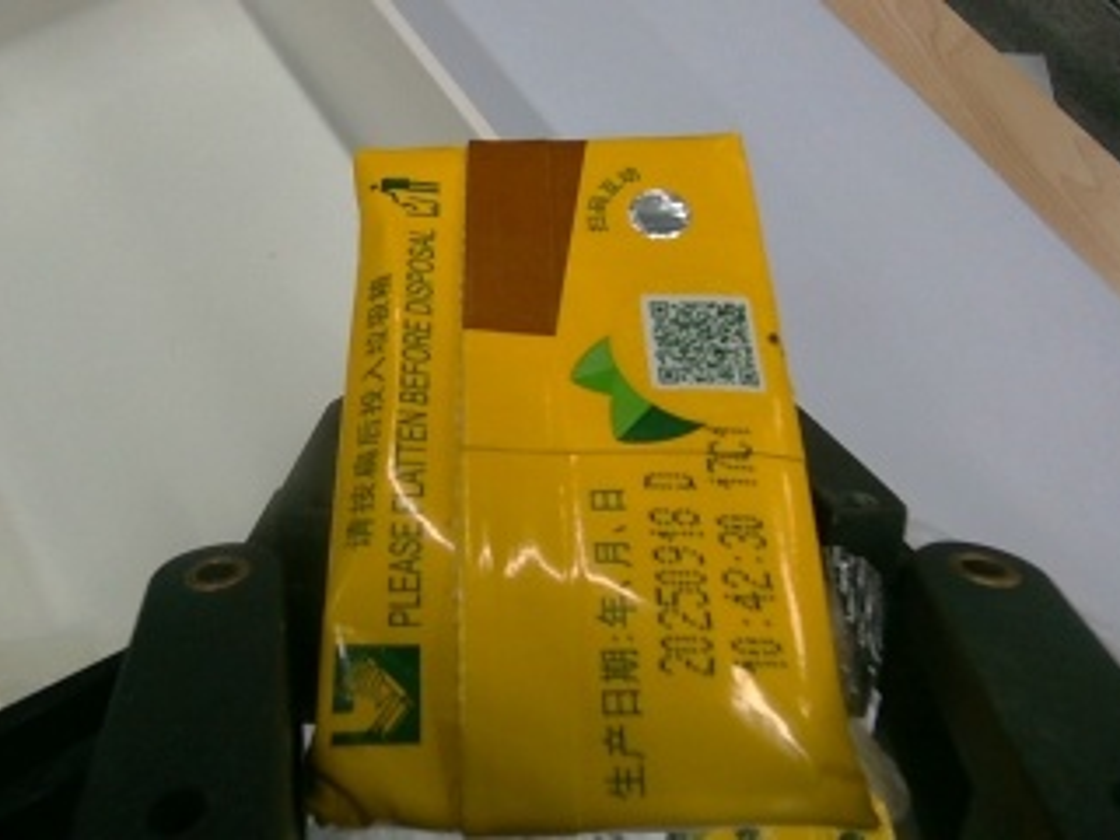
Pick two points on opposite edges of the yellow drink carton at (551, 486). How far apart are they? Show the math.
Real size ≈ 4.6 cm
Endpoints: (337, 486), (806, 486)
Size in pixels = 806 - 337 = 469 px
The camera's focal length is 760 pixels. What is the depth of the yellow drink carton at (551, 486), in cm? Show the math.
Depth = focal length · real size / size in pixels = 760 · 4.6 / 469 = 7.5 cm
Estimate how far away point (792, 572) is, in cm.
7.0
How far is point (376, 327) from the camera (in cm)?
8.4
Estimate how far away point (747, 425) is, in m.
0.076
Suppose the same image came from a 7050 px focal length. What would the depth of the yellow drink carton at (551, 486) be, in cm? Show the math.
Depth = focal length · real size / size in pixels = 7050 · 4.6 / 469 = 69.1 cm
